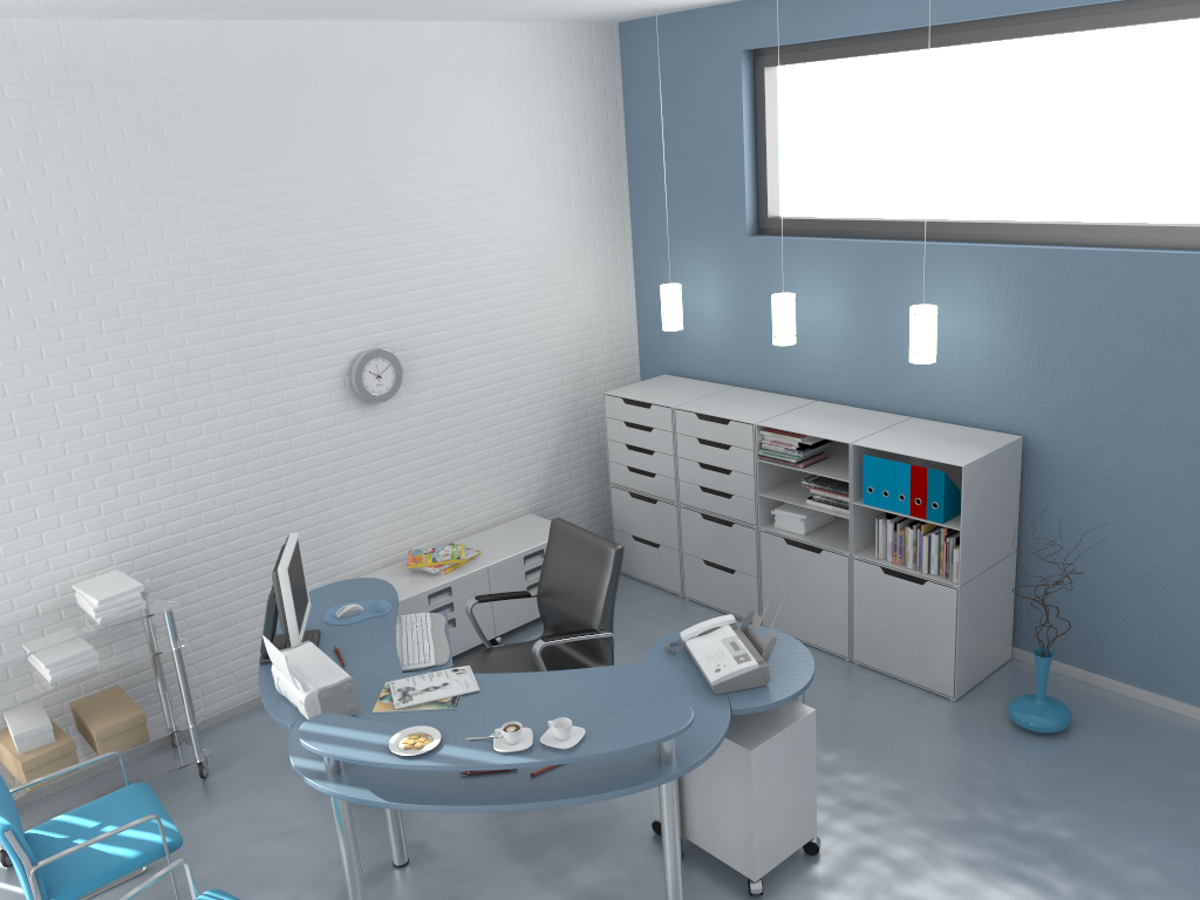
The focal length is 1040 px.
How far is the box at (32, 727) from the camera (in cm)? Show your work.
Edge pixels: (20, 704), (36, 748)
True span ~ 19.3 cm
Span in the image = sqrt((36 - 20)**2 + (748 - 704)**2) = 47 px
Distance from the camera = focal length * true span / span in the image = 1040 * 19.3 / 47 = 427.1 cm
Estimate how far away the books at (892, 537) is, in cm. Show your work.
Edge pixels: (893, 516), (888, 561)
True span ~ 21.3 cm
Span in the image = sqrt((893 - 888)**2 + (561 - 516)**2) = 45 px
Distance from the camera = focal length * true span / span in the image = 1040 * 21.3 / 45 = 492.3 cm
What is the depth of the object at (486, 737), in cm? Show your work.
Edge pixels: (466, 741), (502, 733)
True span ~ 11.0 cm
Span in the image = sqrt((502 - 466)**2 + (741 - 733)**2) = 37 px
Distance from the camera = focal length * true span / span in the image = 1040 * 11.0 / 37 = 309.2 cm
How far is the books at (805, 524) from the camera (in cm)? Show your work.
Edge pixels: (774, 521), (836, 518)
True span ~ 32.1 cm
Span in the image = sqrt((836 - 774)**2 + (521 - 518)**2) = 62 px
Distance from the camera = focal length * true span / span in the image = 1040 * 32.1 / 62 = 538.5 cm
